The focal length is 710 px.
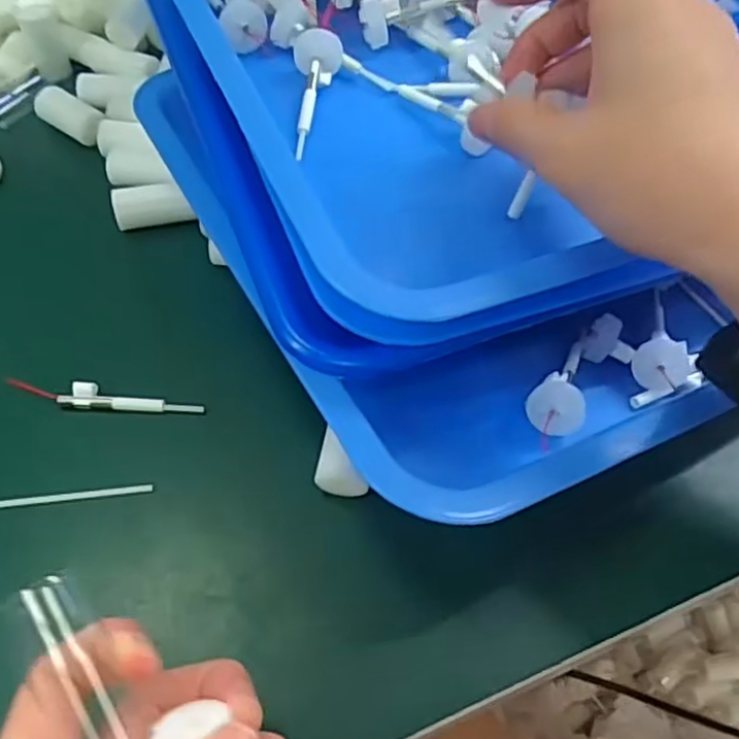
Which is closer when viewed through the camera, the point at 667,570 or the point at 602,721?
the point at 667,570

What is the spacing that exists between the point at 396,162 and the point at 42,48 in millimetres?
270

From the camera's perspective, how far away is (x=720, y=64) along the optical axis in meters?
0.20

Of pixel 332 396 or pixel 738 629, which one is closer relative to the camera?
pixel 332 396

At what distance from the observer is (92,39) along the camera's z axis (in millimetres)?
444

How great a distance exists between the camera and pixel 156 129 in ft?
1.09

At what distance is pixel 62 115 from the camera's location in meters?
0.40

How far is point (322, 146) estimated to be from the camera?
11.37 inches

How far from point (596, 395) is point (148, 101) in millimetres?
250

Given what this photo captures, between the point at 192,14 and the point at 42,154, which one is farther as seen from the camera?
the point at 42,154

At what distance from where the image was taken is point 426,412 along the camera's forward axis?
27.8 centimetres

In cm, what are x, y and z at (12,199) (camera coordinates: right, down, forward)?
(-19.2, -9.2, 38.2)

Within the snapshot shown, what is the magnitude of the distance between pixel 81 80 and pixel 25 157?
0.06m

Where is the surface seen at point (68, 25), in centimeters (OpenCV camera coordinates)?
(-18.5, -21.1, 43.6)

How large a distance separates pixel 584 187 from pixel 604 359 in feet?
0.34

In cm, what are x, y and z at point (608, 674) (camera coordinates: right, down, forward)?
(19.9, 25.4, 59.4)

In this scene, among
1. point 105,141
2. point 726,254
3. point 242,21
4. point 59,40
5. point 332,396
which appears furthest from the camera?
point 59,40

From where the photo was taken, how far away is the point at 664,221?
19.6 cm

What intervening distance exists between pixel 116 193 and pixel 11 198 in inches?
2.88

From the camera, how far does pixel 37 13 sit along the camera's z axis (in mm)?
421

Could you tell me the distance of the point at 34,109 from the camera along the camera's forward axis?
16.26 inches

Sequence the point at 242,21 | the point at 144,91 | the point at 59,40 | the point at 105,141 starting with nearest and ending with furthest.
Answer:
the point at 242,21, the point at 144,91, the point at 105,141, the point at 59,40

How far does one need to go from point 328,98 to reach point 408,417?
145mm
